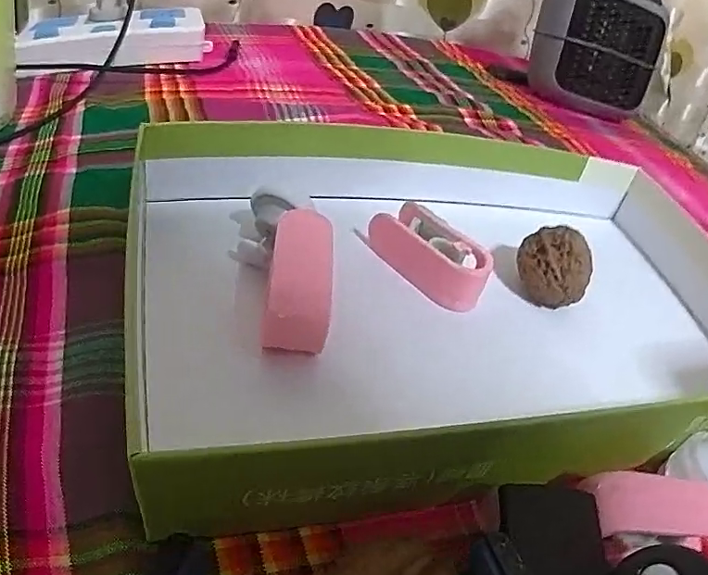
the spot at (558, 518) depth (from camera) (cm) = 11.8
proximity winner the spot at (625, 276) vs the spot at (652, 413) = spot at (652, 413)
the spot at (599, 523) camera range (cm) = 11.9
depth reading for the spot at (212, 129) (cm) = 20.6
depth excess of the spot at (638, 66) over the spot at (340, 257) (cm) = 22.0
